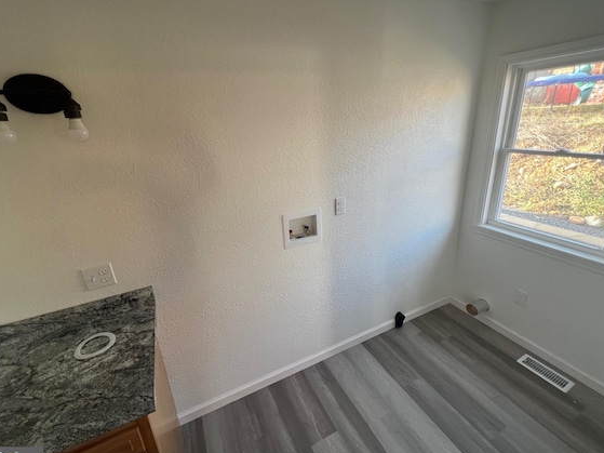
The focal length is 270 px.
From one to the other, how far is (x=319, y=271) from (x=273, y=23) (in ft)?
4.66

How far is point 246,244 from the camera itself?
153 centimetres

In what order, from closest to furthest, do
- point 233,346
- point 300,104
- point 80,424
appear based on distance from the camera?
point 80,424, point 300,104, point 233,346

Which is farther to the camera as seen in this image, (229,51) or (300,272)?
(300,272)

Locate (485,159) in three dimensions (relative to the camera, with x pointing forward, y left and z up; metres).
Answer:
(2.06, -1.43, 0.52)

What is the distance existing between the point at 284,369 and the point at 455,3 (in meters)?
2.69

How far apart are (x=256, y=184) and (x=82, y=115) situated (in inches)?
30.1

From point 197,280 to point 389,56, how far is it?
5.61 feet

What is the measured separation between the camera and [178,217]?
1323mm

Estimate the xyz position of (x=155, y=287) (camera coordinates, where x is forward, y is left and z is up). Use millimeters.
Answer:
(1366, 729, -298)

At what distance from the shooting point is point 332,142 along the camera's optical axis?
5.18 feet

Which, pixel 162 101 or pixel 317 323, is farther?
pixel 317 323

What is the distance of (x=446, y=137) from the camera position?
2.00m

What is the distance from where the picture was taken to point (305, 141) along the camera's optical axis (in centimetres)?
150

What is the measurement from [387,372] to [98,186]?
2036 millimetres

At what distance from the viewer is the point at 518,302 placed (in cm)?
205

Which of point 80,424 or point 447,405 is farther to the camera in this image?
point 447,405

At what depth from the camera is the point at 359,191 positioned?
1.78m

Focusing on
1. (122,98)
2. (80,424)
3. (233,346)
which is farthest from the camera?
(233,346)

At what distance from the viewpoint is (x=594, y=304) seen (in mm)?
1660

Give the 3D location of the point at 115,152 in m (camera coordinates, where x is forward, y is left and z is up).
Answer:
(1.14, 0.79, 0.31)

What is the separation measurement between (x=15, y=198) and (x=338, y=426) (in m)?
1.90

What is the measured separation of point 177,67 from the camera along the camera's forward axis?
115 centimetres
